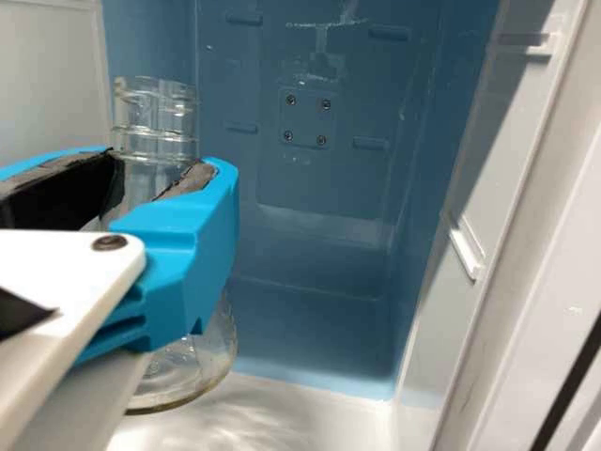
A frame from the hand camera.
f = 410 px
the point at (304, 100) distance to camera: 13.1 inches.
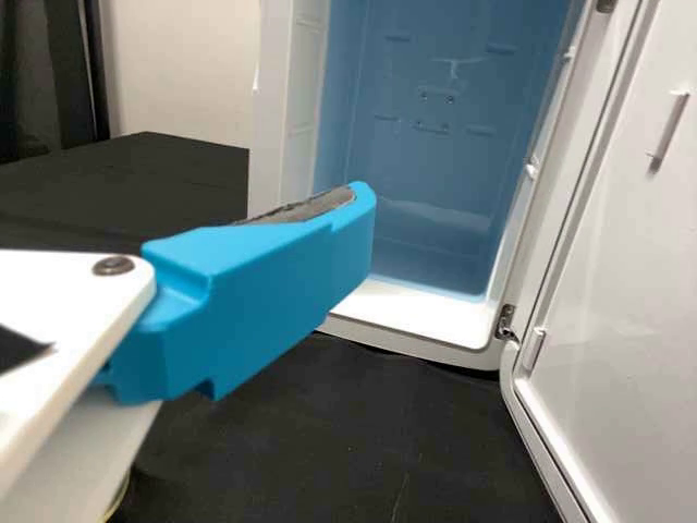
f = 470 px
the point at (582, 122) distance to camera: 12.7 inches.
